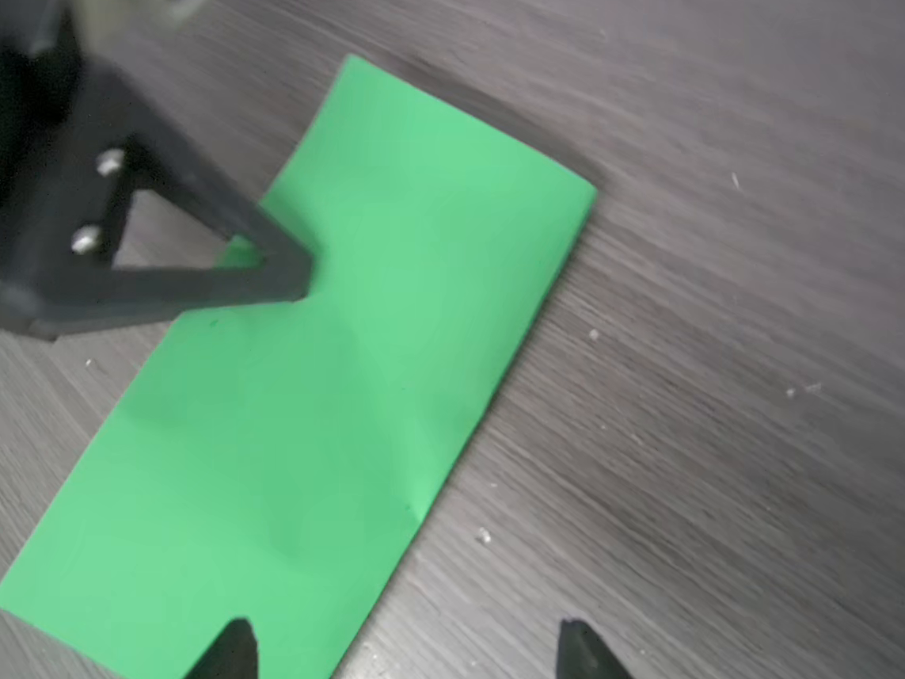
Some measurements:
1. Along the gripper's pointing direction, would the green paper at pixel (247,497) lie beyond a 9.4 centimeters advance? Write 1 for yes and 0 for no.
0
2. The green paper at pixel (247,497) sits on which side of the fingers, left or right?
Left
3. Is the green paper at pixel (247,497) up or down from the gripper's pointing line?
Down
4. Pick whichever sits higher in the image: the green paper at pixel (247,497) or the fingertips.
The green paper at pixel (247,497)
